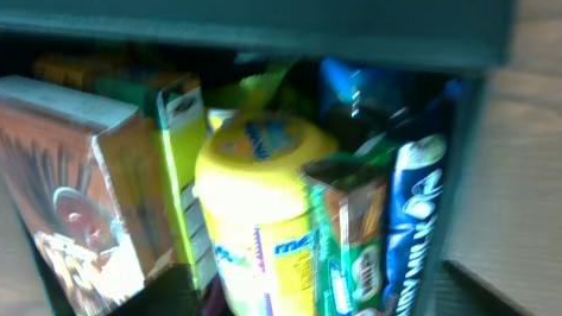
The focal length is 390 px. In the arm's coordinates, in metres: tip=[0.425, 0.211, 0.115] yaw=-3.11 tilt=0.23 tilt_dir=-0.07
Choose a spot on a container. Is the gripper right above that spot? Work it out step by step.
Container: at (256, 152)
Going straight down, the gripper lands at: (333, 210)
Gap right in the picture ≈ -0.033 m
Gap up in the picture ≈ 0.011 m
Picture right, in the arm's axes = (cos(yaw), sin(yaw)) = (cos(-3.11), sin(-3.11)) = (-1.000, -0.032)
Picture up, in the arm's axes = (-sin(yaw), cos(yaw)) = (0.032, -1.000)
Move = gap right · picture right + gap up · picture up = -0.033 · (-1.000, -0.032) + 0.011 · (0.032, -1.000) = (0.033, -0.010) m
Goal = tip + move = (0.425, 0.211) + (0.033, -0.010) = (0.458, 0.201) m
Length of the move = √(0.033² + (-0.010)²) = 0.034 m
Lined up (within 0.02 m)? 0.034 ≥ 0.02, so no
